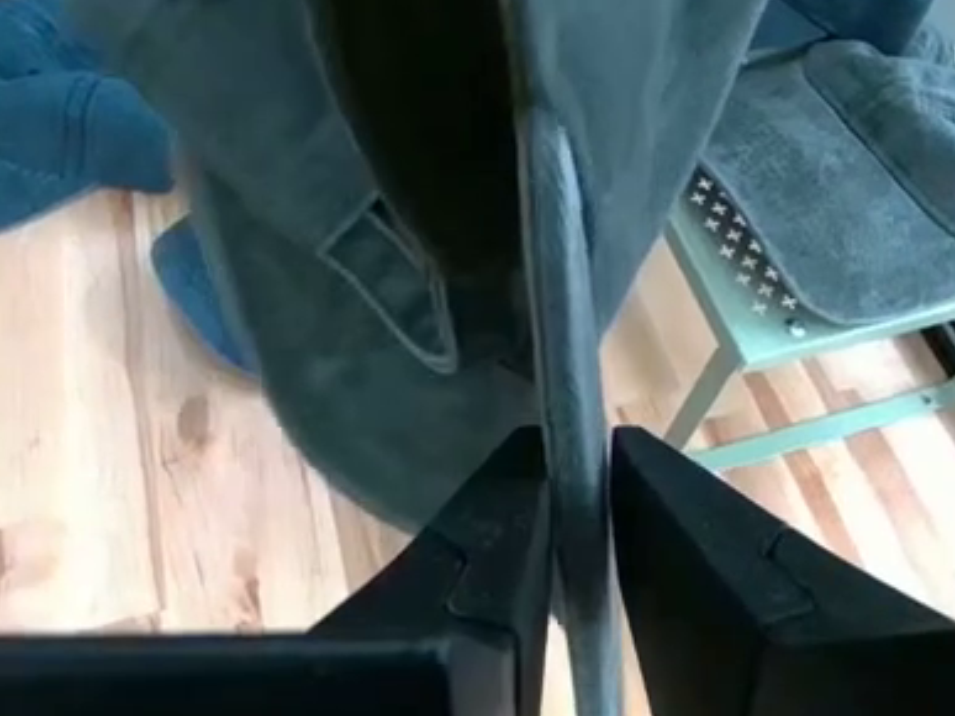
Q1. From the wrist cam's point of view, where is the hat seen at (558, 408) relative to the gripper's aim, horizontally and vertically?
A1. Left by 5 mm, then up by 13 mm.

